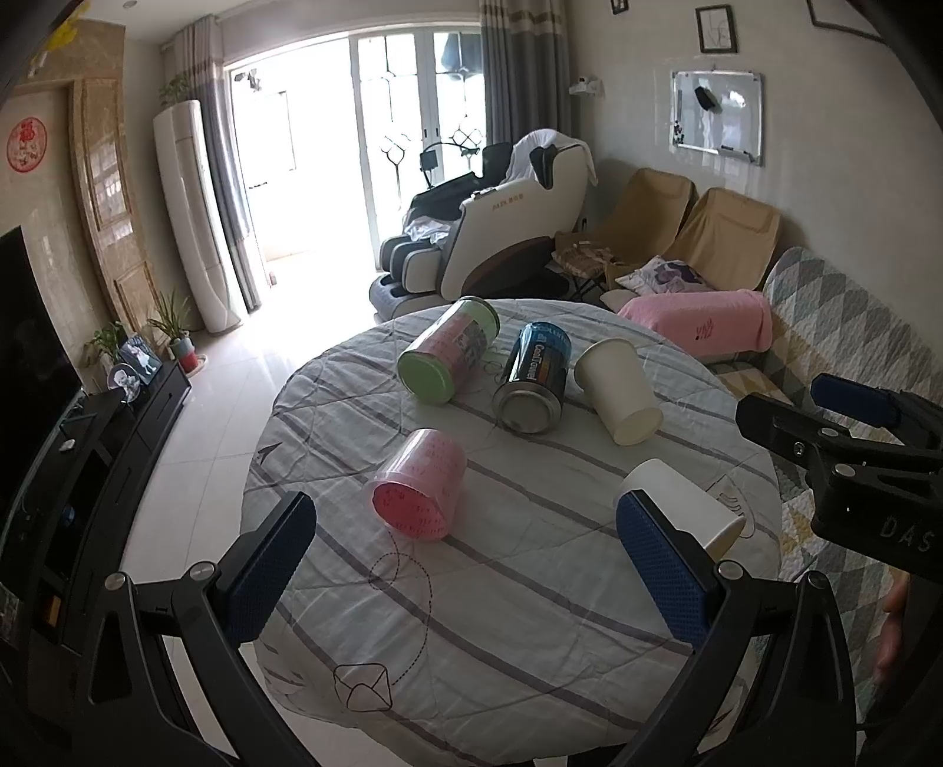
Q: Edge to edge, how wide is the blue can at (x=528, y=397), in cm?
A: 5.9 centimetres.
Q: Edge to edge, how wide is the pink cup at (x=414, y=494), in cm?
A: 8.0 centimetres.
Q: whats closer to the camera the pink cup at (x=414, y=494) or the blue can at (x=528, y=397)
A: The pink cup.
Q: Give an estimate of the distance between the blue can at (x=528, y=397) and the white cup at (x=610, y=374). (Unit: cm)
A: 8.3 centimetres.
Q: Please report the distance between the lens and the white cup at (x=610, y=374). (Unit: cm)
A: 31.7 centimetres.
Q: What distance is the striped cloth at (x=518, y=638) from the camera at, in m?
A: 0.191 metres.
